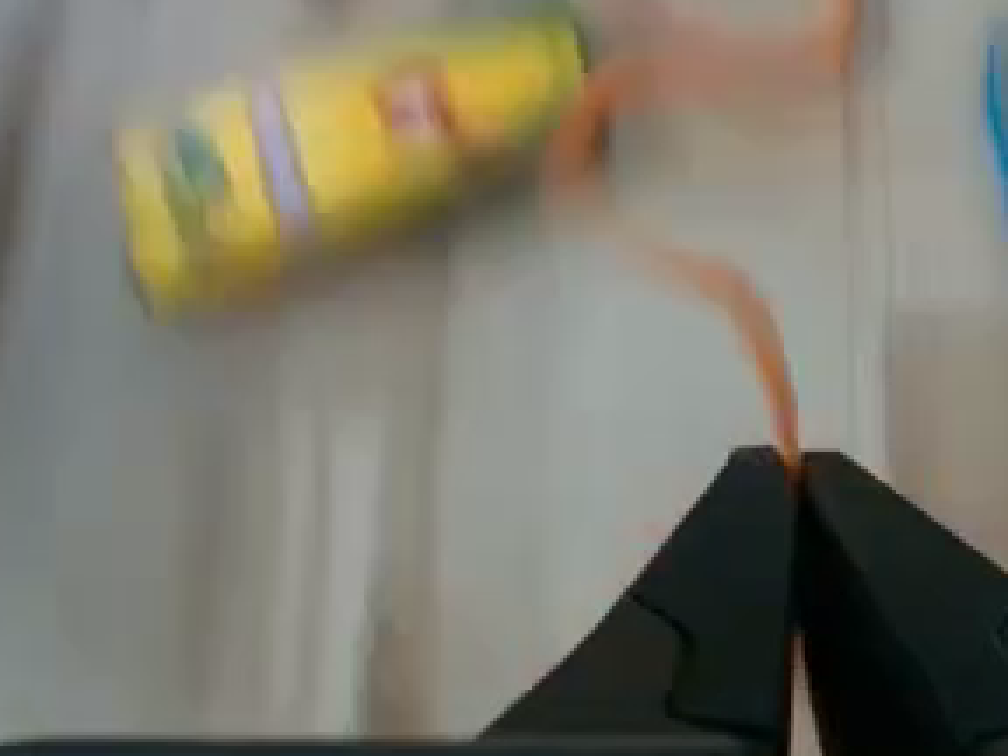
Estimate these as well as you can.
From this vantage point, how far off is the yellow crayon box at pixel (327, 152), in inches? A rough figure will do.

about 9 inches

